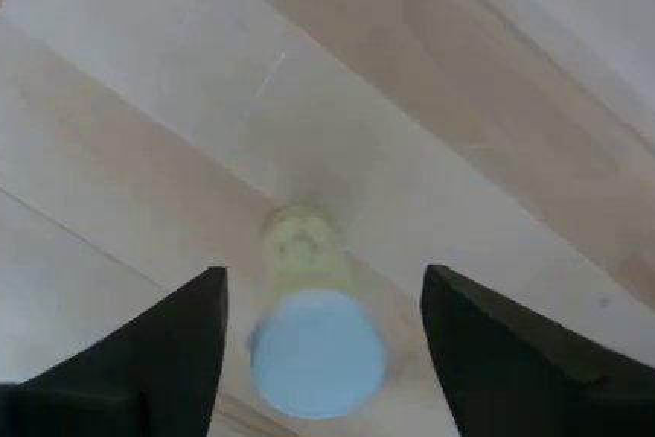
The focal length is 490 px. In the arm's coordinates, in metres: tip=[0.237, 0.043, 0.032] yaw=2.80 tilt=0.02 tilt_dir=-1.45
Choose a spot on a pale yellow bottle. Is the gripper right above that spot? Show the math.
Pale yellow bottle: pixel (316, 344)
Spot straight below the gripper: (328, 287)
Error right in the picture ≈ -0.003 m
Error up in the picture ≈ -0.003 m
Picture right, in the arm's axes = (cos(yaw), sin(yaw)) = (cos(2.80), sin(2.80)) = (-0.942, 0.335)
Picture up, in the arm's axes = (-sin(yaw), cos(yaw)) = (-0.335, -0.942)
Move = error right × picture right + error up × picture up = -0.003 × (-0.942, 0.335) + (-0.003) × (-0.335, -0.942) = (0.004, 0.002) m
New position = tip + move = (0.237, 0.043) + (0.004, 0.002) = (0.241, 0.045) m
Length of the move = √(0.004² + 0.002²) = 0.004 m
Lined up (within 0.02 m)? 0.004 < 0.02, so yes
